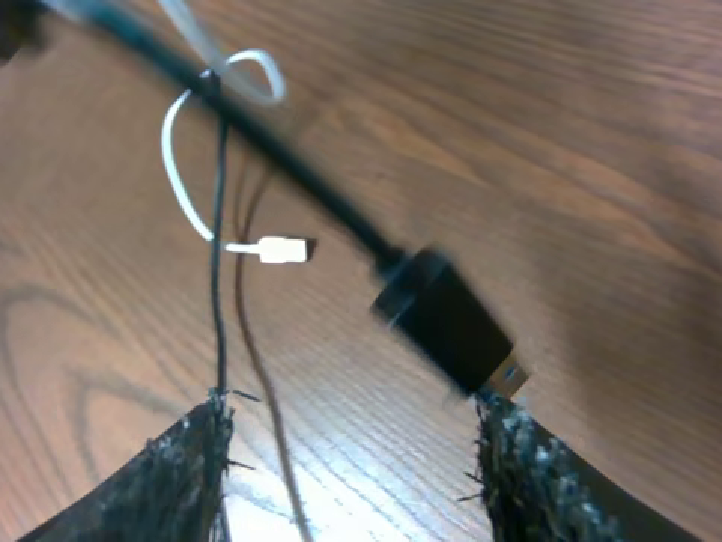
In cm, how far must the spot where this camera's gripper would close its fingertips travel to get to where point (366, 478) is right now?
14.1

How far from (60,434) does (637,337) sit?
1.036 ft

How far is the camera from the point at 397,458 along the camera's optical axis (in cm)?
22.0

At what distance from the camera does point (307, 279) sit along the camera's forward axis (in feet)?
0.87

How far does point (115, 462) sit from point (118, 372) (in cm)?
5.1

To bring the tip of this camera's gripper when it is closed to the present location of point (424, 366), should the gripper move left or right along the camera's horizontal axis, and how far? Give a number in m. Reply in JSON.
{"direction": "right", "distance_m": 0.034}

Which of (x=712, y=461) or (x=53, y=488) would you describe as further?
(x=53, y=488)

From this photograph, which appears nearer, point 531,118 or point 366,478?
point 366,478

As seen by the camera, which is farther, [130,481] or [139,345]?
[139,345]

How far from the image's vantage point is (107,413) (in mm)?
281

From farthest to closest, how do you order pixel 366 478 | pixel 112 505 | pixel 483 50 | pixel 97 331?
pixel 97 331, pixel 483 50, pixel 366 478, pixel 112 505

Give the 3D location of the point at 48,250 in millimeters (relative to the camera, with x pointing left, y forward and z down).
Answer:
(226, 343, -15)

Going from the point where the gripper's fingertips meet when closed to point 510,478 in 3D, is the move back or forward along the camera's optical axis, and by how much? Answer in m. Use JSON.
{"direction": "back", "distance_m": 0.021}

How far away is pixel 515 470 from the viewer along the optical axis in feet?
0.24

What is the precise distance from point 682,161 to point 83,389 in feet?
1.13

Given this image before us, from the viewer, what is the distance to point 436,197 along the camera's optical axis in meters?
0.25

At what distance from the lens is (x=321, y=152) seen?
0.29 meters

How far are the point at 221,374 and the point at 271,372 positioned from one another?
31 mm

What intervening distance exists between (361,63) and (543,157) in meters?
0.13

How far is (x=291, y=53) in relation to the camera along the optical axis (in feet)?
1.05

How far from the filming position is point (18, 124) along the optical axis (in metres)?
0.41

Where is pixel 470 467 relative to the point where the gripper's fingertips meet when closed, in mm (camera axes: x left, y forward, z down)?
(-50, 115, 49)

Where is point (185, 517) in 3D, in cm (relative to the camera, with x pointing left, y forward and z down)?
(3.1, 8.5, 4.3)

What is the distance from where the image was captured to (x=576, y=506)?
6.2 centimetres

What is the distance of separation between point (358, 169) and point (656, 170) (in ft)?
0.47

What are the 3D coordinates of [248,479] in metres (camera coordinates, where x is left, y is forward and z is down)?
(0.056, 0.240, 0.104)

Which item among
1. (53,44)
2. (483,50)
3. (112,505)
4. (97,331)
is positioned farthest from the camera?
(53,44)
